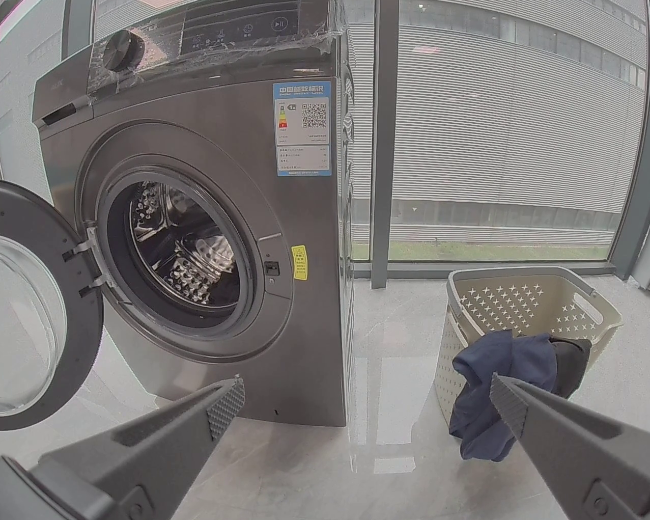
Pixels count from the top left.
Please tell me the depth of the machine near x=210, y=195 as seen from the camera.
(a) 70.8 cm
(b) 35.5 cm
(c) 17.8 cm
(b)
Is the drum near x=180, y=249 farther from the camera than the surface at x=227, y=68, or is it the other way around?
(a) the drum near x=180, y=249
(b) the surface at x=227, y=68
(a)
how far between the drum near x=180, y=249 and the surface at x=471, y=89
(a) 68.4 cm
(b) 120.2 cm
(b)
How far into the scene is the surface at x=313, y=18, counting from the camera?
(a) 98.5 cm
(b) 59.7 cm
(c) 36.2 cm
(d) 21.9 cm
(d)
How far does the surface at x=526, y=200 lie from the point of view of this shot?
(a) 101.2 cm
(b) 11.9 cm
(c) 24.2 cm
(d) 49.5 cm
(a)
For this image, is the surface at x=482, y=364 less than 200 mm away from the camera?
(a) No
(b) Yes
(a)
